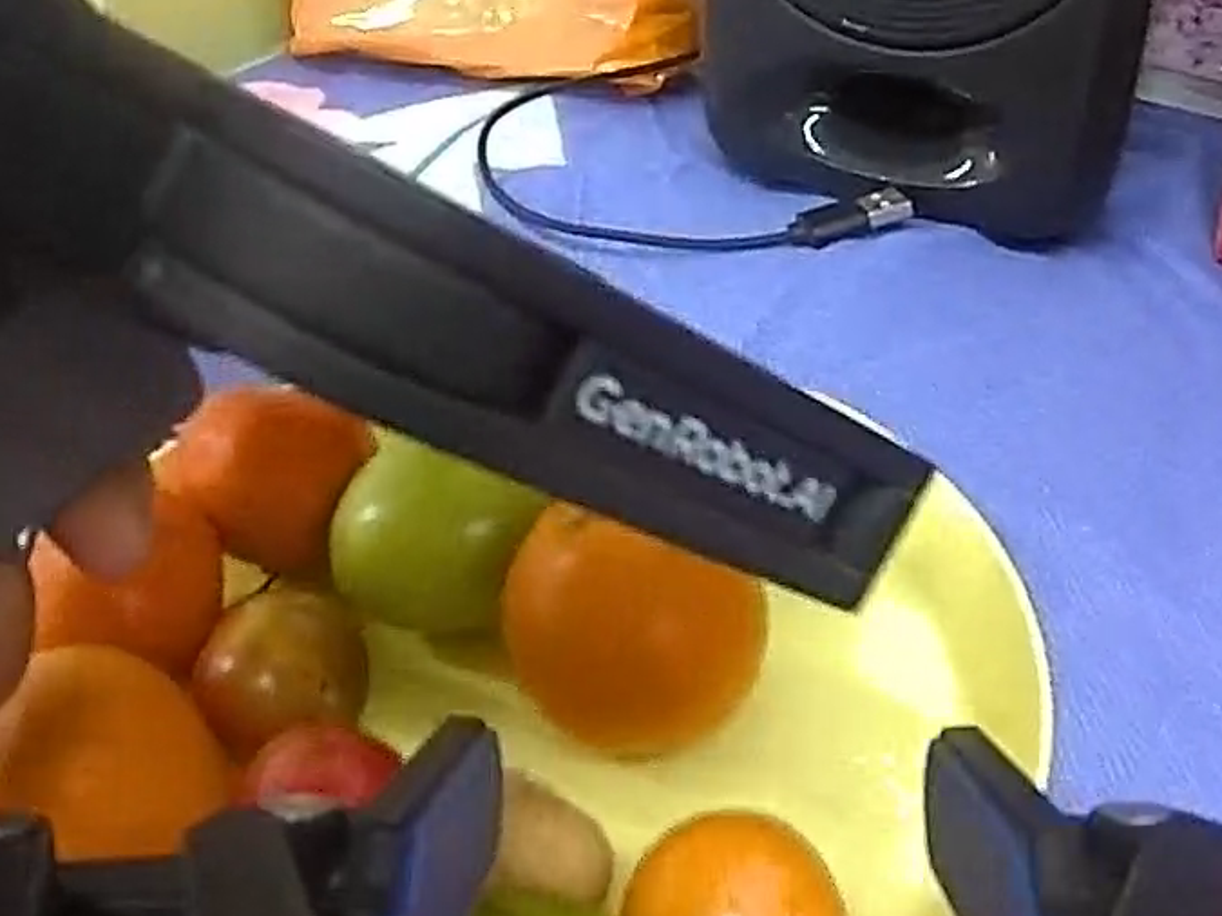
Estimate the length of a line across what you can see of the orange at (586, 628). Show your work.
Real size ≈ 4.1 cm
Opposite edges: (500, 593), (748, 695)
Apparent size = sqrt((748 - 500)^2 + (695 - 593)^2) = 268 px
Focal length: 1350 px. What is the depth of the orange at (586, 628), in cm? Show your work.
Distance from the camera = focal length * real size / apparent size = 1350 * 4.1 / 268 = 20.7 cm
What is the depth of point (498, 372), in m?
0.110
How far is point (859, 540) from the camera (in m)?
0.137
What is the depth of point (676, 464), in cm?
12.3
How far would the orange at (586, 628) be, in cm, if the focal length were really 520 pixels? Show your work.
Distance from the camera = focal length * real size / apparent size = 520 * 4.1 / 268 = 8.0 cm
